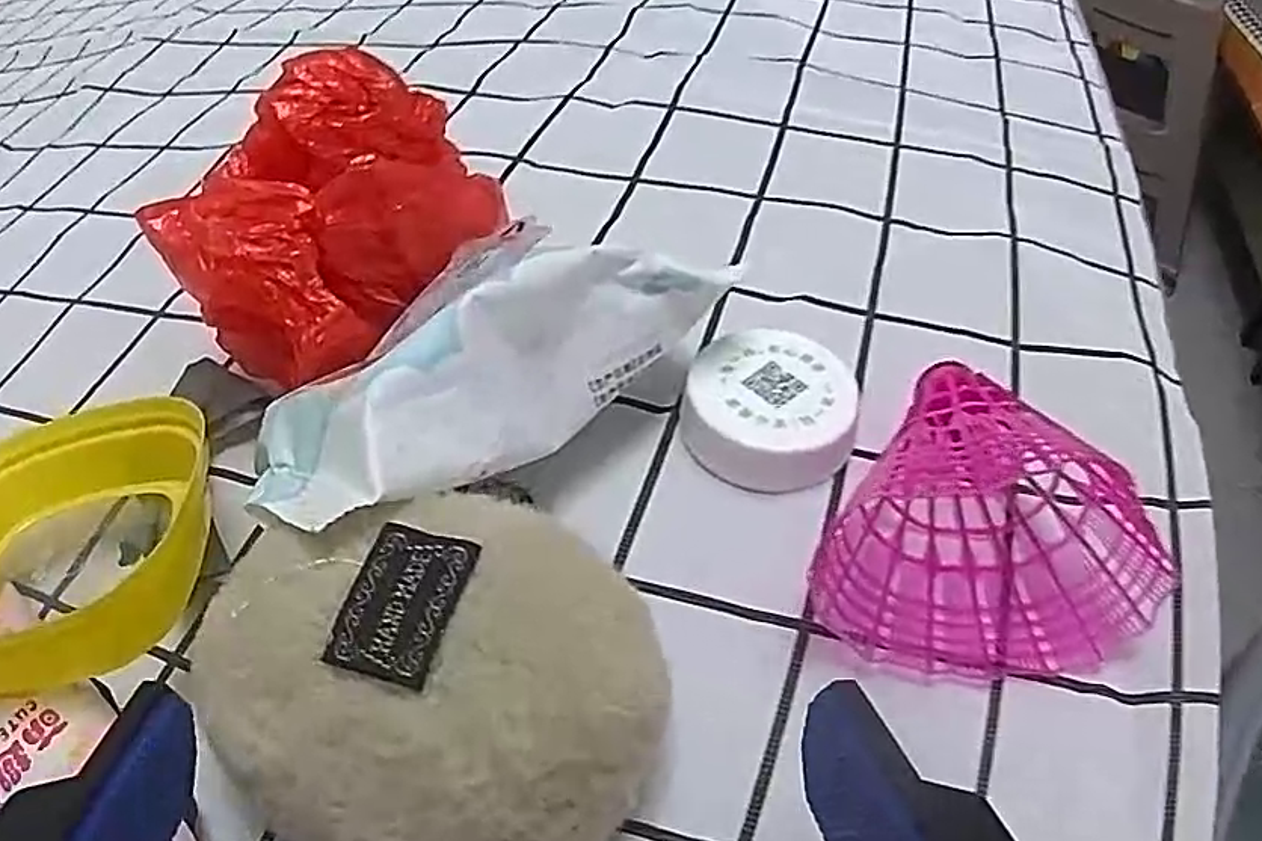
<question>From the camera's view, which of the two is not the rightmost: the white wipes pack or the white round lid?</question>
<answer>The white wipes pack</answer>
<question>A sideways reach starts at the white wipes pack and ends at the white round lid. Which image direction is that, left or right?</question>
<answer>Right</answer>
